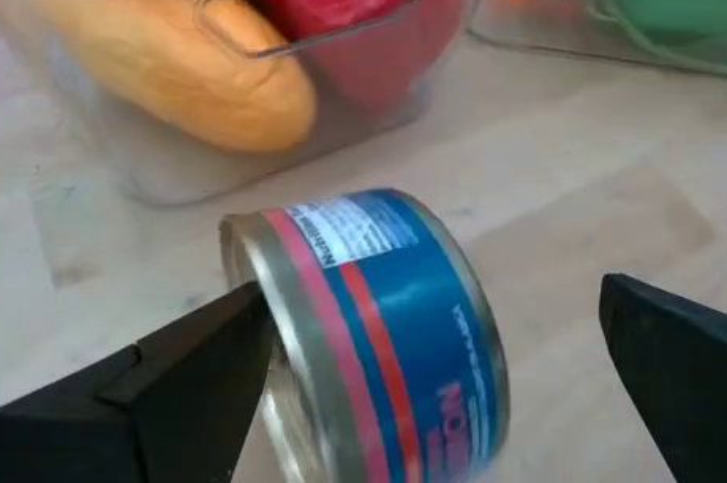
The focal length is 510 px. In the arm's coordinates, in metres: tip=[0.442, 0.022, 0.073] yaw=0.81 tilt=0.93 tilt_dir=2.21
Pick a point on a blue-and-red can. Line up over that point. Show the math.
Blue-and-red can: pixel (365, 329)
Going straight down, the gripper lands at: (435, 293)
Offset right in the image ≈ -0.017 m
Offset up in the image ≈ -0.012 m
Image right, in the arm's axes = (cos(yaw), sin(yaw)) = (cos(0.81), sin(0.81)) = (0.689, 0.724)
Image up, in the arm's axes = (-sin(yaw), cos(yaw)) = (-0.724, 0.689)
Move = offset right × image right + offset up × image up = -0.017 × (0.689, 0.724) + (-0.012) × (-0.724, 0.689) = (-0.003, -0.021) m
Target = tip + move = (0.442, 0.022) + (-0.003, -0.021) = (0.439, 0.001) m
Length of the move = √((-0.003)² + (-0.021)²) = 0.021 m
Already lined up (within 0.02 m)? 0.021 ≥ 0.02, so no
